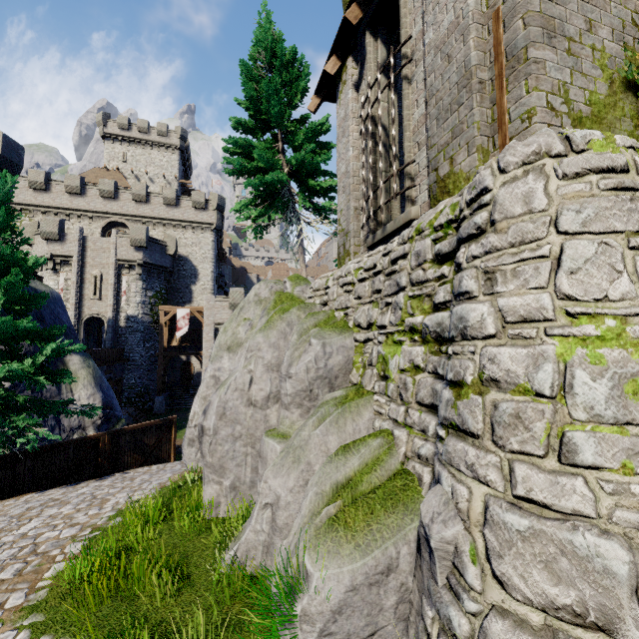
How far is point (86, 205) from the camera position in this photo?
109ft

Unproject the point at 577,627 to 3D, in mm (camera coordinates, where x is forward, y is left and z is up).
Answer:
(1671, -1350, -1611)

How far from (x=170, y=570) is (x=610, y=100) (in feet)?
27.1

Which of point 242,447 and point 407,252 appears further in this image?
point 242,447

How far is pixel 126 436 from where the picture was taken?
1244 centimetres

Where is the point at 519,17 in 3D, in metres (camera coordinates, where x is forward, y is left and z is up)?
(3.60, -2.26, 3.41)

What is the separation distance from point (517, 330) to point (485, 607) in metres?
1.80

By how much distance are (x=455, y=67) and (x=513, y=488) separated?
503 centimetres

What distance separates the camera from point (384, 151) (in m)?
6.90

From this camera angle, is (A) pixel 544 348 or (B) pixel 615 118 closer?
(A) pixel 544 348

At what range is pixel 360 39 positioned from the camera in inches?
307

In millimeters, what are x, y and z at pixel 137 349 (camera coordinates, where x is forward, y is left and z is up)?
(30406, 17341, -2898)

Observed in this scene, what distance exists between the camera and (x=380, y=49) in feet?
23.2

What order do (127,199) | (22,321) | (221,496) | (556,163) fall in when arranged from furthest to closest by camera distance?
1. (127,199)
2. (22,321)
3. (221,496)
4. (556,163)

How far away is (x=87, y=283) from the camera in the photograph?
29.4m

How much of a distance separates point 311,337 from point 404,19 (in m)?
6.01

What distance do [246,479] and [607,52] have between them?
8267 millimetres

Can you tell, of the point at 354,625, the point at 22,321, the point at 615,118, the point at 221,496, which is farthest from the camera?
the point at 22,321

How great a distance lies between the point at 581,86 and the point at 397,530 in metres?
5.21

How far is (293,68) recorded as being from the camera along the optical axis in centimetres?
1344

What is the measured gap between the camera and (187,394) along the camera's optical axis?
1315 inches

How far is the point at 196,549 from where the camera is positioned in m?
5.06

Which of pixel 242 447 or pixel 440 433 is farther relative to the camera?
pixel 242 447
